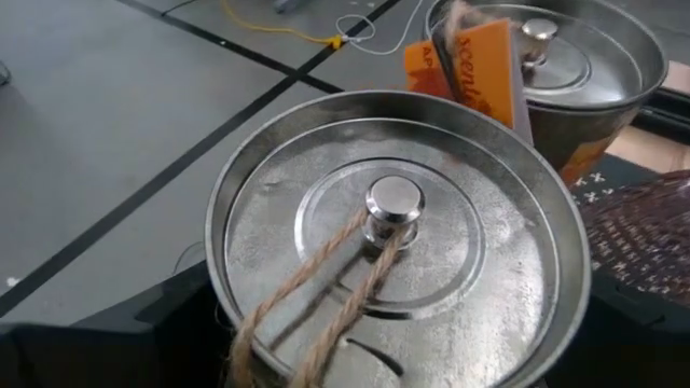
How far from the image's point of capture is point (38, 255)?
128.4 centimetres

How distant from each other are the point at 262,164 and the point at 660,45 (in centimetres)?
13.1

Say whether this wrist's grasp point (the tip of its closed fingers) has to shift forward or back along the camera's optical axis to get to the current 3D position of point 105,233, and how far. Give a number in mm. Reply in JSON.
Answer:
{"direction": "forward", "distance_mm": 1234}

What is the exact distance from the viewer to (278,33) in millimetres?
2184

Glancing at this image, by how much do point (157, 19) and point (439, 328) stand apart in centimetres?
281.6

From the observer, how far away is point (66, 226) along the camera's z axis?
136.1cm

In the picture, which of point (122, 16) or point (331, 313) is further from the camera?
point (122, 16)

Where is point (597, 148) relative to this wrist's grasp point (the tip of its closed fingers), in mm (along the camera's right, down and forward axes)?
(69, -35, 0)

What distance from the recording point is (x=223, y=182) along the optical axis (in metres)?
0.092

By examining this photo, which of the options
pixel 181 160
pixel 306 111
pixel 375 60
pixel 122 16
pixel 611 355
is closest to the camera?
pixel 611 355

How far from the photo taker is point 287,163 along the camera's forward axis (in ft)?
0.341

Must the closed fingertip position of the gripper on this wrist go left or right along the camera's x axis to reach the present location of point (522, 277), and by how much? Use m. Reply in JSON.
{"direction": "right", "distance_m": 0.032}

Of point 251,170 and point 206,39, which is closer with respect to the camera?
point 251,170

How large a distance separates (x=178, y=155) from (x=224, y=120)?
0.287 metres

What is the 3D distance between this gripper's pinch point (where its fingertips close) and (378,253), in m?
0.025

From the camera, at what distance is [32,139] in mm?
1635

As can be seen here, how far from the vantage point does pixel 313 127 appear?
0.364 feet

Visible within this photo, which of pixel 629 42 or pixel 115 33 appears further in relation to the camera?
pixel 115 33

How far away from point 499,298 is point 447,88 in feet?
0.196

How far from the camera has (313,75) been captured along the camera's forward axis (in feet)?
6.316

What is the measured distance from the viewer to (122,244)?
131.4cm

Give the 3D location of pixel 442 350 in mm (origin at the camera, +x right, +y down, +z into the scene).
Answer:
(20, 32, 74)

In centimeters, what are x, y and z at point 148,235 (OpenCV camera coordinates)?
(-76.9, 14.6, 133.7)

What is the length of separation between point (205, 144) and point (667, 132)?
1.609 m

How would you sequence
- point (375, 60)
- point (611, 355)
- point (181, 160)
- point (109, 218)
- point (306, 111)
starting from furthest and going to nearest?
point (375, 60) → point (181, 160) → point (109, 218) → point (306, 111) → point (611, 355)

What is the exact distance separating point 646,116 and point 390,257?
488 mm

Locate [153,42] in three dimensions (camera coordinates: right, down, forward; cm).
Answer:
(-119.2, -95.2, 212.4)
